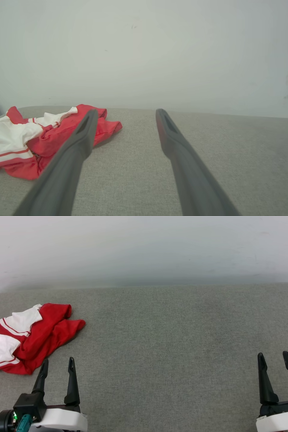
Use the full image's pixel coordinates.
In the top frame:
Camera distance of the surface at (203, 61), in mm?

Its depth is about 608 millimeters.

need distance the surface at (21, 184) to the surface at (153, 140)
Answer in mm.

~249 millimeters

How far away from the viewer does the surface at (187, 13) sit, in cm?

That's 52.3 centimeters.

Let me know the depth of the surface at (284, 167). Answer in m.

0.299 meters from the camera.

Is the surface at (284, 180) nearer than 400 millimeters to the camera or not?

yes

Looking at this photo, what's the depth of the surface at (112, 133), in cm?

That's 30.9 centimeters.

